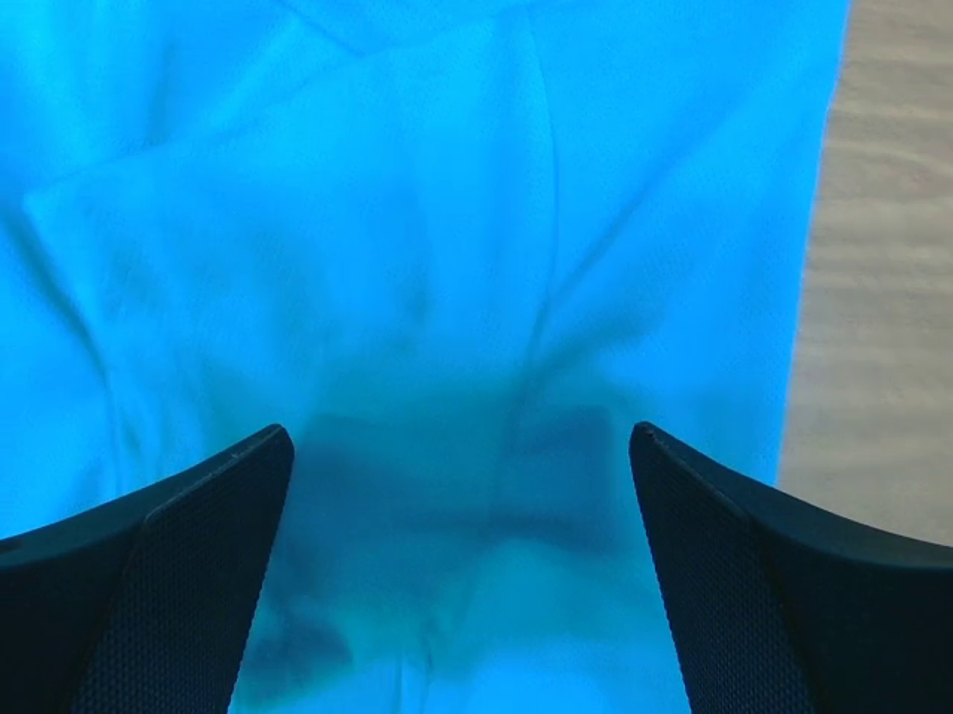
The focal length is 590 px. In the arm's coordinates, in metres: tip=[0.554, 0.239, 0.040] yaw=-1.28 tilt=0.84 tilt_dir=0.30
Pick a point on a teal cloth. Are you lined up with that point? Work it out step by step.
Teal cloth: at (451, 238)
Spot straight below the gripper: (459, 428)
Offset right in the image ≈ -0.001 m
Offset up in the image ≈ 0.052 m
Image right, in the arm's axes = (cos(yaw), sin(yaw)) = (cos(-1.28), sin(-1.28)) = (0.287, -0.958)
Image up, in the arm's axes = (-sin(yaw), cos(yaw)) = (0.958, 0.287)
Move = offset right × image right + offset up × image up = -0.001 × (0.287, -0.958) + 0.052 × (0.958, 0.287) = (0.050, 0.016) m
New position = tip + move = (0.554, 0.239) + (0.050, 0.016) = (0.604, 0.255) m
Length of the move = √(0.050² + 0.016²) = 0.052 m
Lined up (within 0.02 m)? 0.052 ≥ 0.02, so no
